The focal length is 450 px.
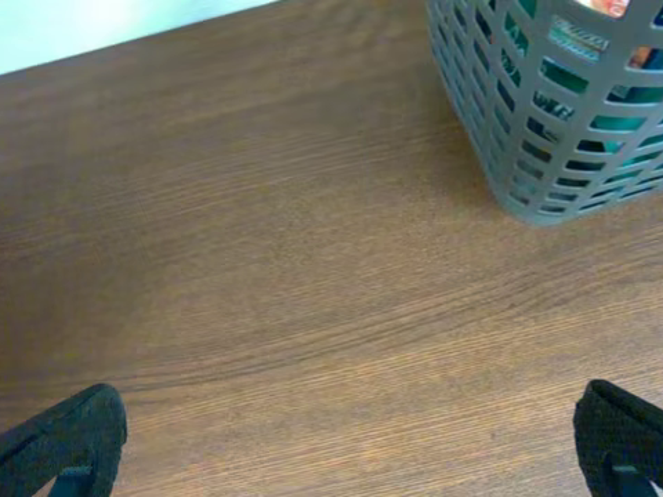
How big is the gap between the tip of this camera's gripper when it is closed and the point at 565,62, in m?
0.17

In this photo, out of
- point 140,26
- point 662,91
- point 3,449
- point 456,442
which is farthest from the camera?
point 140,26

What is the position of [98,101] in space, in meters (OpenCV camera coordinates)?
(-0.253, -0.160, 0.502)

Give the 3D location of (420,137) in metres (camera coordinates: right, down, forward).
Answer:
(0.084, -0.104, 0.416)

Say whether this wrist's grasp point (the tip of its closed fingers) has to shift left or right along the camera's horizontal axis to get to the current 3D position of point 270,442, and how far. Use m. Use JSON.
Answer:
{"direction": "left", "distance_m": 0.050}

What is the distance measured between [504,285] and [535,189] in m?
0.09

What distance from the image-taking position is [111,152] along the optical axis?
0.47 m

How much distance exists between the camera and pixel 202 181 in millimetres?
437

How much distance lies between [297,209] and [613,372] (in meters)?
0.28

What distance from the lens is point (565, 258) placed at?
34.9 centimetres

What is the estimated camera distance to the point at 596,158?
0.24 m

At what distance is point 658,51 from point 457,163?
23.8cm

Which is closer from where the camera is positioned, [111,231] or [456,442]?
[456,442]

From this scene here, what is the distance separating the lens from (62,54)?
0.54m

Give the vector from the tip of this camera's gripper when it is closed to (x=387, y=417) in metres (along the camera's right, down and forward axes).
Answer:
(0.036, 0.091, 0.232)

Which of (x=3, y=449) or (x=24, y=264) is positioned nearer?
(x=3, y=449)

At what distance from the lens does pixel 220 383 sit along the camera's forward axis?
0.36 metres

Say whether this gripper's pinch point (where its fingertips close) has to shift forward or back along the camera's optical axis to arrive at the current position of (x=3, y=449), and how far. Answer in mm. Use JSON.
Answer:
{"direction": "back", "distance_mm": 27}

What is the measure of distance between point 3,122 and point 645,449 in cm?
62.9

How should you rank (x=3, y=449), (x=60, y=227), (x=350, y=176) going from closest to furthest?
1. (x=3, y=449)
2. (x=350, y=176)
3. (x=60, y=227)

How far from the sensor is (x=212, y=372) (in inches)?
14.31

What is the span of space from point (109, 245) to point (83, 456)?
380 mm

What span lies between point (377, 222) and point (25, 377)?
0.32 metres

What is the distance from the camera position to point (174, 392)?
362 millimetres

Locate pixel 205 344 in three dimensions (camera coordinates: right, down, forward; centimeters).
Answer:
(-10.3, 7.9, 37.3)

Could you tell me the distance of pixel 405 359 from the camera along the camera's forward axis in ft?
1.12

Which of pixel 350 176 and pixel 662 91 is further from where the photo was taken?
pixel 350 176
